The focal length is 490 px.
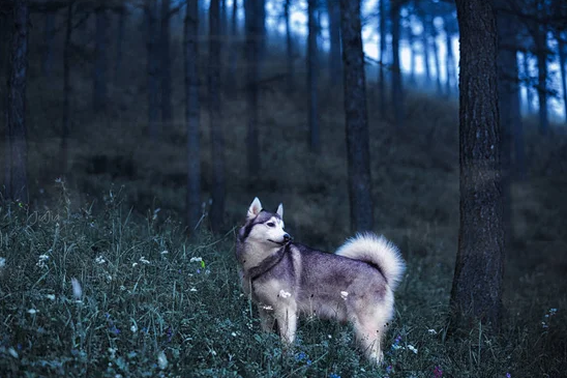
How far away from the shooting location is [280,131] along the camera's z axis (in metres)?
28.3

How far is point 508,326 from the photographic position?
766cm

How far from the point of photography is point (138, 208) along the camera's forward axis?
1376cm

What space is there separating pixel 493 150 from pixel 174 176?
13.9m

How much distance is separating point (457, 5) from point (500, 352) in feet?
16.9

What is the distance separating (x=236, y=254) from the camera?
21.3 ft

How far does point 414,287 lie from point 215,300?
5534 millimetres

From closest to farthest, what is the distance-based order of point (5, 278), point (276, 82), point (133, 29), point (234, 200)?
point (5, 278) < point (234, 200) < point (276, 82) < point (133, 29)

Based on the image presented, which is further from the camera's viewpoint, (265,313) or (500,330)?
(500,330)

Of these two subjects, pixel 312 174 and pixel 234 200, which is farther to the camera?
pixel 312 174

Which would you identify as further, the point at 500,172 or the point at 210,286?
the point at 500,172

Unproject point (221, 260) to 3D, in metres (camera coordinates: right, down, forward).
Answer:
(-0.90, 1.04, 7.21)

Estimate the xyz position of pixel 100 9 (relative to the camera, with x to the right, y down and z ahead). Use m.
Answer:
(-6.24, -6.12, 16.72)

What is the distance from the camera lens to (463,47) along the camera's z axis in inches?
302

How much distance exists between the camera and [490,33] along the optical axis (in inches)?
299

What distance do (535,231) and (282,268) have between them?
578 inches

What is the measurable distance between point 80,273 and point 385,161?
70.8 ft

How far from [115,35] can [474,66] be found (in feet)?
133

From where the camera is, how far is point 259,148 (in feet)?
75.0

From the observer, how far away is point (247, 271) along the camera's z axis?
20.8ft

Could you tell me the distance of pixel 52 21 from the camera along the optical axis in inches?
1292

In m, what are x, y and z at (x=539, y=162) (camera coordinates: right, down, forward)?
(14.56, -1.53, 28.38)

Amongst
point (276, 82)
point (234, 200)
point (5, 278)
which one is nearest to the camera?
point (5, 278)
